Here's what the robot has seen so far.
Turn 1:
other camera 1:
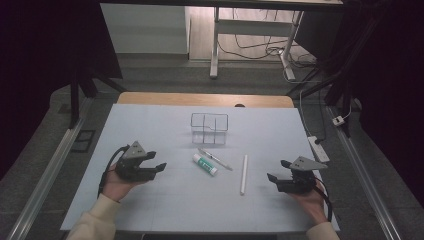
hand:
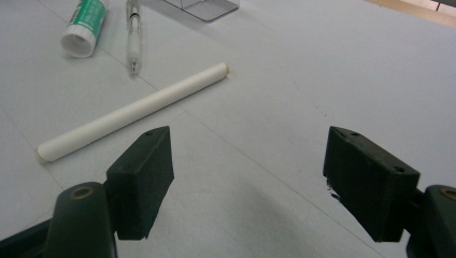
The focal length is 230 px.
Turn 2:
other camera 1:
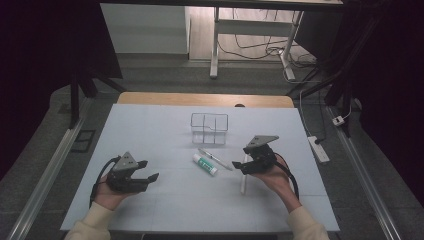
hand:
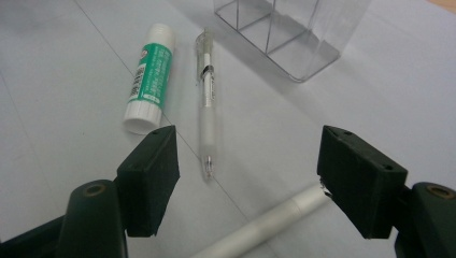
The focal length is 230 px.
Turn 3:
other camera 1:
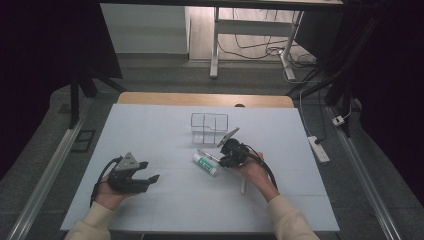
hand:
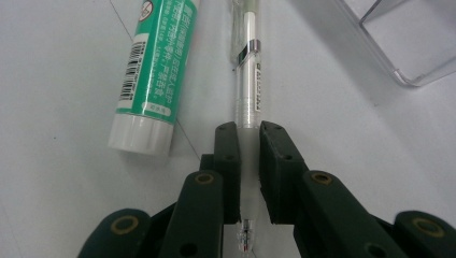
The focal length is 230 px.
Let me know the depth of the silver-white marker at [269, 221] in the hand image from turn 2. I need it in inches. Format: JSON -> {"estimate_in": 5.4}
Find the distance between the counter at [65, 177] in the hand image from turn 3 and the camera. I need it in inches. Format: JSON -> {"estimate_in": 4.5}
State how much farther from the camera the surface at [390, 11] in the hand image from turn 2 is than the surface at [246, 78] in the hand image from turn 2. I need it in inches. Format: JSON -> {"estimate_in": 1.7}
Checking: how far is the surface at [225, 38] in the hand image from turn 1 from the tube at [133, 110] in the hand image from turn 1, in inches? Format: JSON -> {"estimate_in": 5.1}
